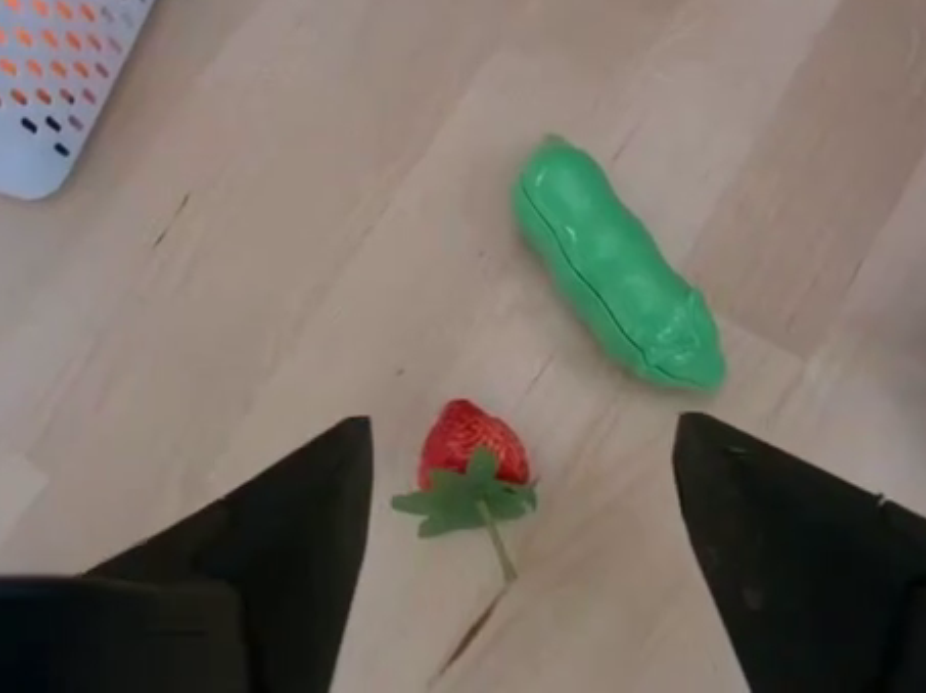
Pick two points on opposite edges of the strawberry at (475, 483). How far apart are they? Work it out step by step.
Physical size ≈ 3.1 cm
Opposite edges: (421, 455), (526, 511)
Size in pixels = √((526 − 421)² + (511 − 455)²) = 119 px
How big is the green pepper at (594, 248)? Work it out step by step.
Physical size ≈ 8.4 cm
Opposite edges: (525, 161), (706, 389)
Size in pixels = √((706 − 525)² + (389 − 161)²) = 291 px
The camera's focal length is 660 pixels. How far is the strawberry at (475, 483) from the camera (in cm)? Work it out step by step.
Distance = focal length × physical size / size in pixels = 660 × 3.1 / 119 = 17.2 cm
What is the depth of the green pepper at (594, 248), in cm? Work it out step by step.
Distance = focal length × physical size / size in pixels = 660 × 8.4 / 291 = 19.1 cm
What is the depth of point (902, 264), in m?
0.203
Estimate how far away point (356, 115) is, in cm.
23.3
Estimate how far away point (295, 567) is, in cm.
6.8
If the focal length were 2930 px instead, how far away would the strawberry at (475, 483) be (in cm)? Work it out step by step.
Distance = focal length × physical size / size in pixels = 2930 × 3.1 / 119 = 76.3 cm
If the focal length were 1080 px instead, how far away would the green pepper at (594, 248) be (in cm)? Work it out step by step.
Distance = focal length × physical size / size in pixels = 1080 × 8.4 / 291 = 31.2 cm
